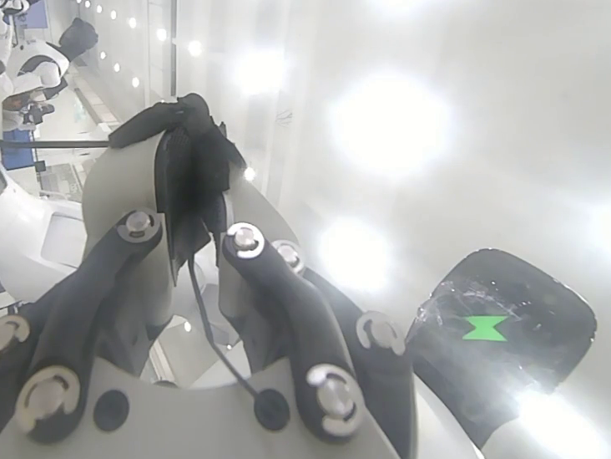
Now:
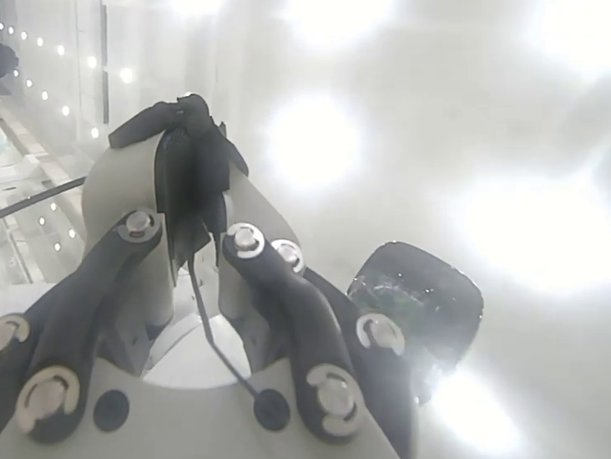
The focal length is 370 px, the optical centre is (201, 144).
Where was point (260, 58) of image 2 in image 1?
[335, 31]
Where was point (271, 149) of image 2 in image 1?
[342, 128]
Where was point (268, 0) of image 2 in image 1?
out of view
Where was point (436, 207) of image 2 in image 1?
[533, 201]
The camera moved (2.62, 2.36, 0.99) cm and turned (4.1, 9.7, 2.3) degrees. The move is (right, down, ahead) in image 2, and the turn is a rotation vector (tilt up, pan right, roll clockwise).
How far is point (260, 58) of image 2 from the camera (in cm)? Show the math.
Match in image 1: (335, 31)
Lens distortion: small
Without the rotation = (335, 31) rotated by (-4.1, -9.7, -2.3) degrees = (262, 60)
Shift in x = 262 - 260 = 2 px, too small to triangulate
Estimated depth ≈ 451.0 cm
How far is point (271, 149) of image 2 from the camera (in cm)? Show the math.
Match in image 1: (342, 128)
Lens distortion: small
Without the rotation = (342, 128) rotated by (-4.1, -9.7, -2.3) degrees = (274, 151)
Shift in x = 274 - 271 = 3 px, too small to triangulate
Estimated depth ≈ 460.0 cm
